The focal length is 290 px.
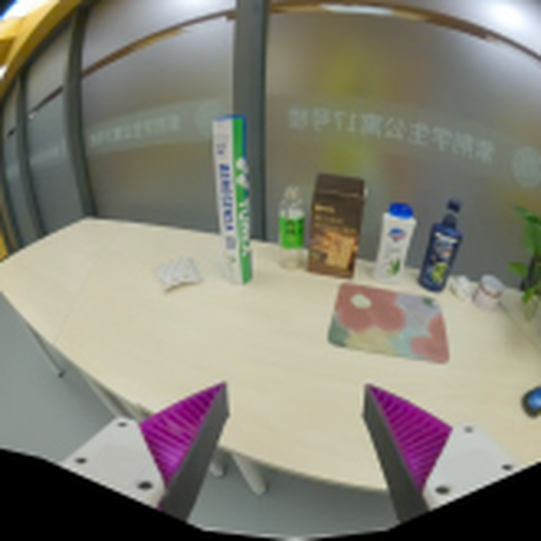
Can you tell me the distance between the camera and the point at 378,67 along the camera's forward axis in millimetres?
567

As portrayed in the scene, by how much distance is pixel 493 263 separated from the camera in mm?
718

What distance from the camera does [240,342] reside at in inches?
21.46

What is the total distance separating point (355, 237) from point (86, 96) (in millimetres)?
1294

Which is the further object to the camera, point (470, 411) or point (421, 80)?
point (421, 80)

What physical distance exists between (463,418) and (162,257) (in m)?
0.856

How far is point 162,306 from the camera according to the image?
64.0 centimetres

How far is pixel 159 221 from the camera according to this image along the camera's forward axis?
1127 mm

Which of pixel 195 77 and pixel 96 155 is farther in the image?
pixel 96 155

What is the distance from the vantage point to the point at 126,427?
3.63 inches

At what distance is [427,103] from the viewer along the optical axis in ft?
1.871

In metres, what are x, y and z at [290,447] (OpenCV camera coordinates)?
(0.024, 0.258, 0.362)

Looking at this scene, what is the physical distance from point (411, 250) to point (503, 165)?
40.9cm

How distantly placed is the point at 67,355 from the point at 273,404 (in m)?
0.474

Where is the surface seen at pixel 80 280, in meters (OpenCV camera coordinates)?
(-0.592, 0.024, 0.742)

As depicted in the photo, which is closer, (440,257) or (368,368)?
(368,368)

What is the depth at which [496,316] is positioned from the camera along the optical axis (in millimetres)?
554

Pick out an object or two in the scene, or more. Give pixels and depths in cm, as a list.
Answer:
- brown box [336, 224]: 63.4 cm
- long pale conference table [159, 316]: 61.1 cm
- tall green-white tube [237, 198]: 57.6 cm
